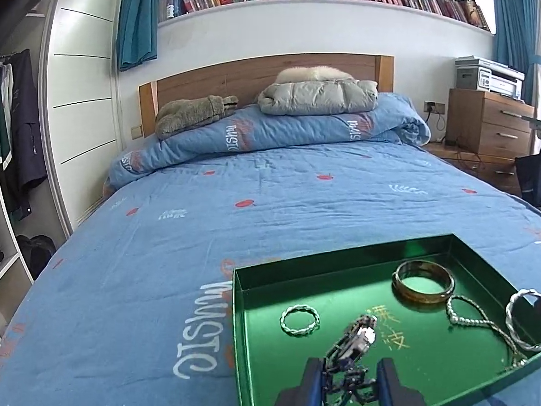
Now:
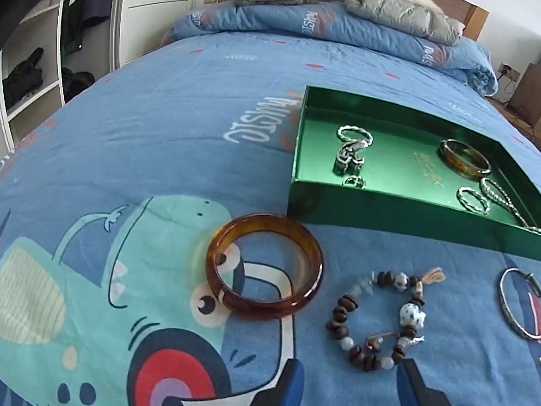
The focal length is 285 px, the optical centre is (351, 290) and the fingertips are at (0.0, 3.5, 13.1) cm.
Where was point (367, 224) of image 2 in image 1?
out of view
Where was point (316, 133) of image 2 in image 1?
[260, 332]
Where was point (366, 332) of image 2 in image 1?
out of view
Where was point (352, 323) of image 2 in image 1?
out of view
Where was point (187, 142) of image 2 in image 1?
[144, 385]
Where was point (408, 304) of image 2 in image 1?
out of view
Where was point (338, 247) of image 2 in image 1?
out of view
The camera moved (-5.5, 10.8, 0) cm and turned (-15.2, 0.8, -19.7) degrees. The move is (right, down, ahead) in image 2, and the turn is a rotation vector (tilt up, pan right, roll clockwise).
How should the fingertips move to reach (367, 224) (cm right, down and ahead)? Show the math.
Same point in image 1: out of view, so can't triangulate
Estimated depth ≈ 20.7 cm
Right of the camera = (x − centre x) × depth / focal length = (367 − 351) × 20.7 / 285 = 1.2 cm
Down from the camera = (y − centre y) × depth / focal length = (224 − 290) × 20.7 / 285 = -4.8 cm
Offset = (right, down, depth) − fingertips = (1.2, -4.8, 20.7) − (0.0, 3.5, 13.1) = (1.2, -8.3, 7.6) cm
Between the fingers? no
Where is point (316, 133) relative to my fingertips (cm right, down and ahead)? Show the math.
Same point in image 1: (260, 332)
Lens distortion: too large to triangulate
Estimated depth ≈ 27.4 cm
Right of the camera ≈ -3.7 cm
Down from the camera ≈ -17.1 cm
Offset = (right, down, depth) − fingertips = (-3.7, -17.1, 27.4) − (0.0, 3.5, 13.1) = (-3.7, -20.6, 14.3) cm
Between the fingers? no
